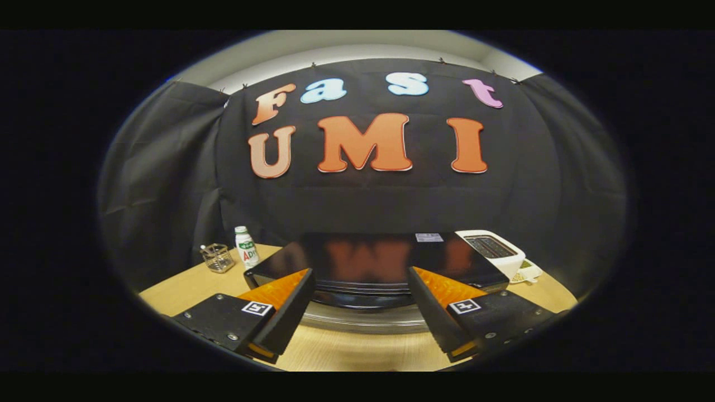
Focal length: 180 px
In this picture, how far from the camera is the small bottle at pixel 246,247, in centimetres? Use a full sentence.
Relative to the camera, the small bottle at pixel 246,247 sits at a depth of 43.5 centimetres.
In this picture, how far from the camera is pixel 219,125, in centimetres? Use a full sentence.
Relative to the camera, pixel 219,125 sits at a depth of 77.6 centimetres.
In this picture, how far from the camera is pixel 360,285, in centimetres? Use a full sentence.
Relative to the camera, pixel 360,285 sits at a depth of 19.6 centimetres.
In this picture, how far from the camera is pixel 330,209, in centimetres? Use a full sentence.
Relative to the camera, pixel 330,209 sits at a depth of 81.2 centimetres.
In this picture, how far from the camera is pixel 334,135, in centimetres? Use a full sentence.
Relative to the camera, pixel 334,135 sits at a depth of 72.4 centimetres.
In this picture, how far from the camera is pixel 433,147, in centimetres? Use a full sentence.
Relative to the camera, pixel 433,147 sits at a depth of 66.6 centimetres.
